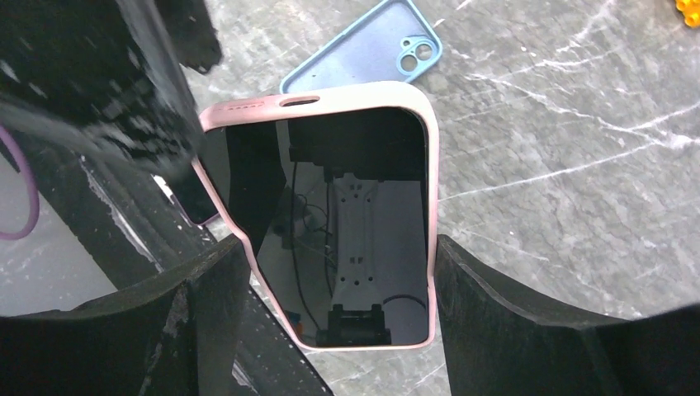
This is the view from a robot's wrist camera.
> Distance of the pink phone case near column 420, row 205 relative to point column 551, row 196? Reply in plain English.
Straight-line distance, point column 551, row 196 to the pink phone case near column 420, row 205: 29.6 cm.
> The pink phone case near column 420, row 205 — depth? Answer in a sentence.
The pink phone case near column 420, row 205 appears at a camera distance of 11.4 cm.
> Which sits further from the lens, point column 574, row 313 or point column 448, row 288? Answer in a sentence.
Of point column 448, row 288 and point column 574, row 313, the one sitting further away is point column 448, row 288.
> Give me the depth of point column 502, row 254. Answer in a sentence.
Point column 502, row 254 has a depth from the camera of 36.1 cm.
> For this image, determine the depth of point column 151, row 181. Answer in a sentence.
Point column 151, row 181 appears at a camera distance of 37.0 cm.
> So how far away from us is point column 593, row 141 in this picture? Answer in a sentence.
Looking through the camera, point column 593, row 141 is about 34.6 cm away.
> the depth at point column 551, row 196? Answer in a sentence.
Along the camera's viewing axis, point column 551, row 196 is 35.3 cm out.
> How far into the scene is point column 268, row 349, counting from the camera? Answer in a sentence.
Point column 268, row 349 has a depth from the camera of 38.0 cm.
